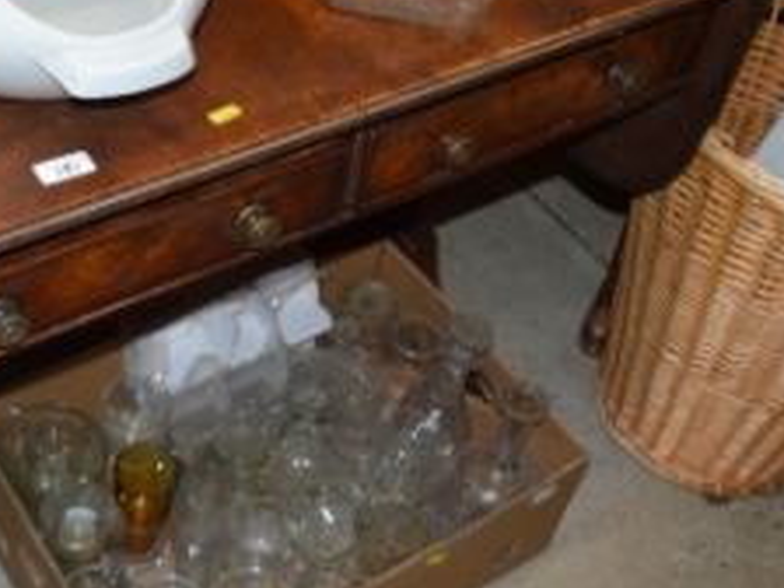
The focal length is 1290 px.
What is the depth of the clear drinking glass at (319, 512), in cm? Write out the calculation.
Edges: (322, 471), (322, 564)
Physical size ~ 10.7 cm
Apparent size = 564 - 471 = 93 px
Depth = focal length * physical size / apparent size = 1290 * 10.7 / 93 = 148.4 cm
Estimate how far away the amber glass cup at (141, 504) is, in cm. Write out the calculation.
Edges: (143, 440), (143, 552)
Physical size ~ 12.1 cm
Apparent size = 552 - 440 = 112 px
Depth = focal length * physical size / apparent size = 1290 * 12.1 / 112 = 139.4 cm
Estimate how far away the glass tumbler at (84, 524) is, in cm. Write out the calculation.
Edges: (79, 480), (79, 567)
Physical size ~ 9.7 cm
Apparent size = 567 - 480 = 87 px
Depth = focal length * physical size / apparent size = 1290 * 9.7 / 87 = 143.8 cm
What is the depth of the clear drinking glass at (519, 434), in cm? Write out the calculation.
Edges: (533, 387), (501, 486)
Physical size ~ 12.4 cm
Apparent size = sqrt((533 - 501)**2 + (486 - 387)**2) = 104 px
Depth = focal length * physical size / apparent size = 1290 * 12.4 / 104 = 153.8 cm
